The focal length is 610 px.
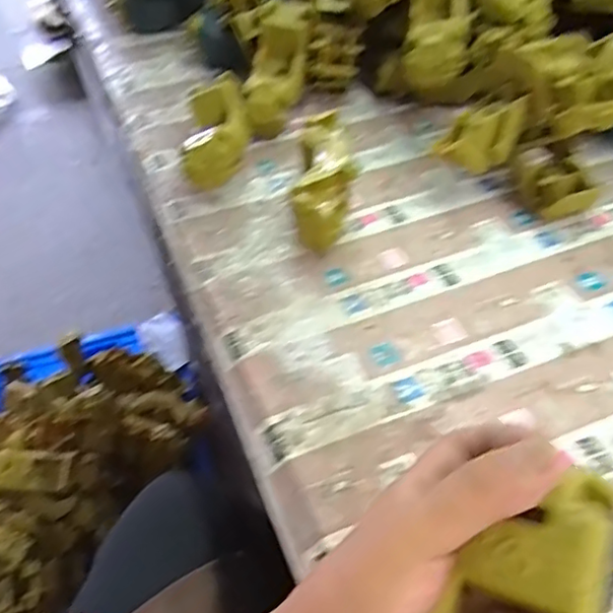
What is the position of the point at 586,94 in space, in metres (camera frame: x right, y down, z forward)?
(0.235, -0.178, 0.517)

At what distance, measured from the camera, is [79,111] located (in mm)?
2278

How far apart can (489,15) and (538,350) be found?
0.399 metres

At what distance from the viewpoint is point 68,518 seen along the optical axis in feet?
2.917

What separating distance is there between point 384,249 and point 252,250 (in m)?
0.121

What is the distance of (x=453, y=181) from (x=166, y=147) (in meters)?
0.320

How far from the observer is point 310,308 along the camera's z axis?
0.512 metres

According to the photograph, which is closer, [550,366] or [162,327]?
[550,366]

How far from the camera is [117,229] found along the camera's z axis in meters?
1.732

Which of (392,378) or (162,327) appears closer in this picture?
(392,378)

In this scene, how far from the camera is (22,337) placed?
148.7 centimetres

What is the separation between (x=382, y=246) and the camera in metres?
0.563

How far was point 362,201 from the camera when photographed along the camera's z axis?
614mm

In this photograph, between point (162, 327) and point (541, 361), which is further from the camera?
point (162, 327)

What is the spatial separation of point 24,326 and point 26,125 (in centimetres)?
113.2

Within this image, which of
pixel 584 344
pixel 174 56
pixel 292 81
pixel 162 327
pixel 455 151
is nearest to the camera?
pixel 584 344

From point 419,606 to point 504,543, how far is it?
0.041 m

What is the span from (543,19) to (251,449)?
1.810ft

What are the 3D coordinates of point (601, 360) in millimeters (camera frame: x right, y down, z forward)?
(218, 40, 454)

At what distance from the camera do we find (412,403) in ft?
1.443

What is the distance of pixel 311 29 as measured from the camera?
701mm

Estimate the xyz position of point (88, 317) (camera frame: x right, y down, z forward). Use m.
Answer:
(-0.534, 0.026, 1.505)

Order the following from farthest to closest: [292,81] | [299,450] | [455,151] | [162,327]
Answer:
[162,327]
[292,81]
[455,151]
[299,450]
